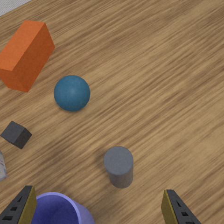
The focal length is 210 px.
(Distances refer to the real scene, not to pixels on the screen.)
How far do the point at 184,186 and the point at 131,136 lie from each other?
11.0 centimetres

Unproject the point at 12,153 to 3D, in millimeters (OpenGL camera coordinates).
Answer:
(-180, -76, -371)

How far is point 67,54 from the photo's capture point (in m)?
0.484

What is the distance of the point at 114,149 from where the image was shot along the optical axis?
272mm

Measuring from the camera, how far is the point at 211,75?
0.420 m

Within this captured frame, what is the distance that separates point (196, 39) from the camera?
18.52 inches

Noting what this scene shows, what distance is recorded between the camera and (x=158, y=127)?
375 mm

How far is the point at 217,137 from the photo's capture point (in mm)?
358

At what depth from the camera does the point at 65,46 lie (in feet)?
1.635

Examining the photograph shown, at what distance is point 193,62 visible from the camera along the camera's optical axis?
44.0cm

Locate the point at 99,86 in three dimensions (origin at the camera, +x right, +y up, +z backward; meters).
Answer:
(-0.027, 0.052, -0.431)

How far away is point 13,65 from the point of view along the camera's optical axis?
0.385 metres

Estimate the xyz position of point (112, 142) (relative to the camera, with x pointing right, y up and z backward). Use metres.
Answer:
(0.001, -0.053, -0.367)

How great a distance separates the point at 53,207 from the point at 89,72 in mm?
271
